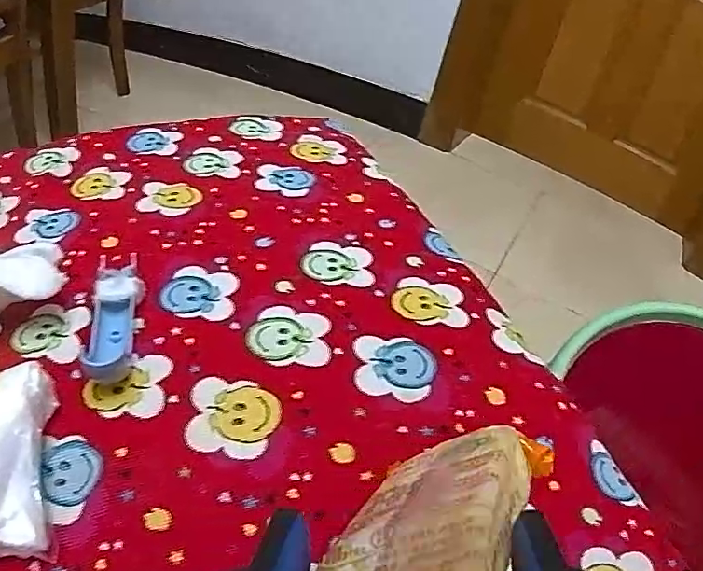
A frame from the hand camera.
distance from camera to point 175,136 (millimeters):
379
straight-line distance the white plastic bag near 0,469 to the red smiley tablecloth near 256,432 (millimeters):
97
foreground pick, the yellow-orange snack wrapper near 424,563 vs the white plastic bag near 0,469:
yellow-orange snack wrapper
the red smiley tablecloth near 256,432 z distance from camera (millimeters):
209
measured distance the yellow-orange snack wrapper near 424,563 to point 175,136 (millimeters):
351
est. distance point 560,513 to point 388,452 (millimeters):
72
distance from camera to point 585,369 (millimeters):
353
